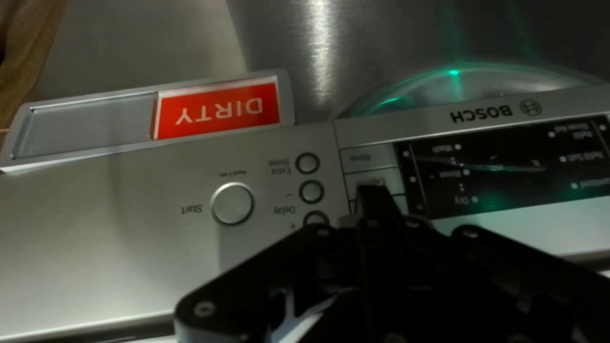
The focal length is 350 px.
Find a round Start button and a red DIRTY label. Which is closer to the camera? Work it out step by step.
Round Start button: at (233, 204), depth ≈ 18.1 cm
Red DIRTY label: at (219, 108), depth ≈ 22.1 cm
Depths: 18.1 < 22.1
Closer to the camera: round Start button
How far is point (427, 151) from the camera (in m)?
0.188
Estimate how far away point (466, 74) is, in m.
0.235
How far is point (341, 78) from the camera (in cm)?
23.8
